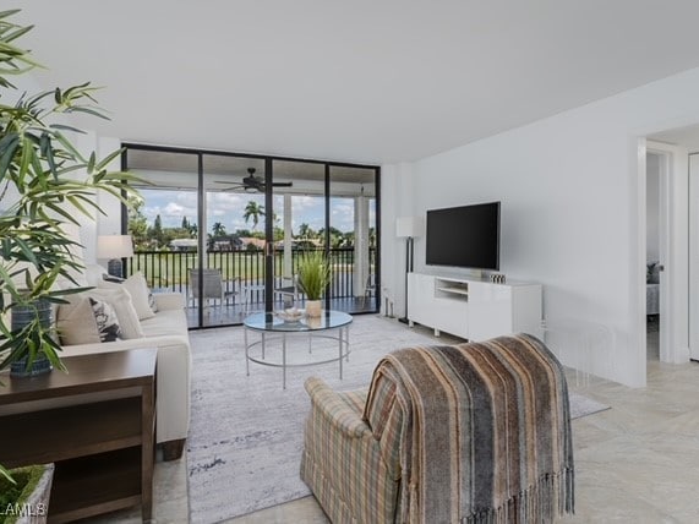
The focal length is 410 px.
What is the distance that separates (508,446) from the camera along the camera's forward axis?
1.25m

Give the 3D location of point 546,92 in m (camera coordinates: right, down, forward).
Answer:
(1.60, -1.37, 3.27)

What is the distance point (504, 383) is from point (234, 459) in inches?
63.7

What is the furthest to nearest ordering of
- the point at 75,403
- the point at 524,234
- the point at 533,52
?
the point at 524,234 → the point at 533,52 → the point at 75,403

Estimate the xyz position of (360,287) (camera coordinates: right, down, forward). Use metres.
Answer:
(0.18, 0.41, 6.62)

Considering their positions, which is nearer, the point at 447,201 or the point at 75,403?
the point at 75,403

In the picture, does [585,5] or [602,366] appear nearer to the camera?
[585,5]

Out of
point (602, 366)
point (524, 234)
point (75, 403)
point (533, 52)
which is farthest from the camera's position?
point (524, 234)

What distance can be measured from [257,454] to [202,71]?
2565 millimetres

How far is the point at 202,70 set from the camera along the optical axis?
113 inches

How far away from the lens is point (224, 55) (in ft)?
8.64

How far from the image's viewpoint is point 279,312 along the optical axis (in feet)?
12.2

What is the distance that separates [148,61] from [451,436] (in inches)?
116

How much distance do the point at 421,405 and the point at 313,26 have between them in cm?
213

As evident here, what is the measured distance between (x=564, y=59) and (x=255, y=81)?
7.14 ft

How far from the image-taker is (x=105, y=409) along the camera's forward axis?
189 cm

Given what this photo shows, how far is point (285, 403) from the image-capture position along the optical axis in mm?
2902

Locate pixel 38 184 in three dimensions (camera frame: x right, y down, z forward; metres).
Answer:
(-0.73, -0.18, 0.96)

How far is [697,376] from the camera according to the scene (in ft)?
11.3

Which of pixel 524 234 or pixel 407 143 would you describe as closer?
pixel 524 234

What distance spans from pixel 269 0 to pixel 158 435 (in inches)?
91.2

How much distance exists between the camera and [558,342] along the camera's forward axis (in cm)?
382

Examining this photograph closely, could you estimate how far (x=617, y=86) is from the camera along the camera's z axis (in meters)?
3.13
